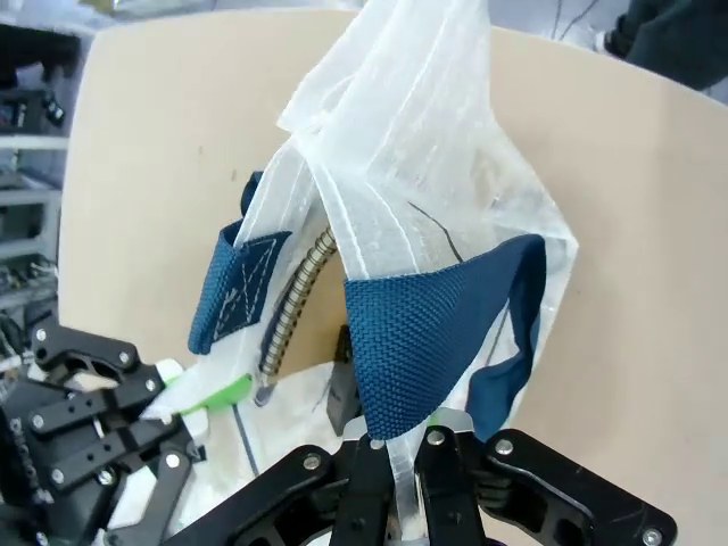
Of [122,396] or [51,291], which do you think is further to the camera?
[51,291]

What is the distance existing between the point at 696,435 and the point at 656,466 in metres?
0.052

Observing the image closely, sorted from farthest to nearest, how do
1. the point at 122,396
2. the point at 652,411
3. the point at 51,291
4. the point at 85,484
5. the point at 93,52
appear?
the point at 51,291
the point at 93,52
the point at 652,411
the point at 122,396
the point at 85,484

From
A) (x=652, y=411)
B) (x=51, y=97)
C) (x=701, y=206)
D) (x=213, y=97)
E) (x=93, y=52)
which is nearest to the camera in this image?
(x=701, y=206)

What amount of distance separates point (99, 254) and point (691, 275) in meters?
0.712

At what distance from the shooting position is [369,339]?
9.0 centimetres

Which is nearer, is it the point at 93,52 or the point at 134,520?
the point at 134,520

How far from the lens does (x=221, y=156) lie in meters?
0.413

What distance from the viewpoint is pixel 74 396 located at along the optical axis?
13.6 cm

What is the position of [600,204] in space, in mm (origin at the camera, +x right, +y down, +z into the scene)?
(196, -65, 300)

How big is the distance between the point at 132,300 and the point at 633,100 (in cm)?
61.7

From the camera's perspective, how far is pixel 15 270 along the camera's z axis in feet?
6.678

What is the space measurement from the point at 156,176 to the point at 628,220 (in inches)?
20.01

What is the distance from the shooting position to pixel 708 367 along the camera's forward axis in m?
0.278

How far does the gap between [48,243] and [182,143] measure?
7.966ft

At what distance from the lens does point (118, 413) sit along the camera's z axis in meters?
0.142

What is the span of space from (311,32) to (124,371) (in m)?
0.357

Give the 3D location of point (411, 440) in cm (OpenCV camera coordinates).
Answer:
(1.2, 4.0, 9.8)

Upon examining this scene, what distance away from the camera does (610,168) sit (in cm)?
29.2

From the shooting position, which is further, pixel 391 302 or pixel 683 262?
pixel 683 262

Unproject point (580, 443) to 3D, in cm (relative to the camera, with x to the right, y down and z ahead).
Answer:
(20.4, 15.2, 33.1)

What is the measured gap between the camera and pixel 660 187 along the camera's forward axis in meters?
0.278

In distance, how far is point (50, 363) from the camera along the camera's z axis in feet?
0.474
